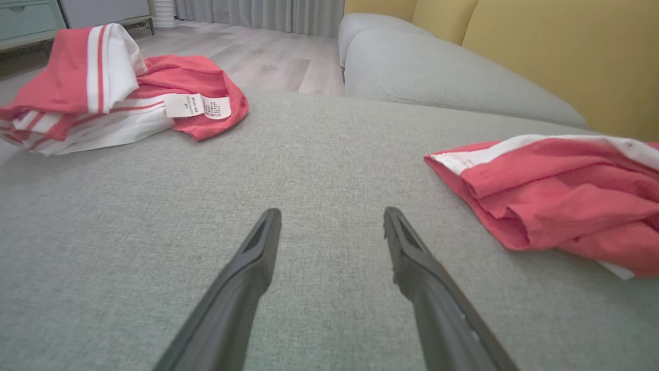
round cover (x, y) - no round cover in view
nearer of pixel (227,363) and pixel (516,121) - pixel (227,363)
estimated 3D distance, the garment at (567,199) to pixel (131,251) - 27.4 cm
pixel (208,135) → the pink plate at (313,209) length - not in this picture
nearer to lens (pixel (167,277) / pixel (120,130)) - pixel (167,277)
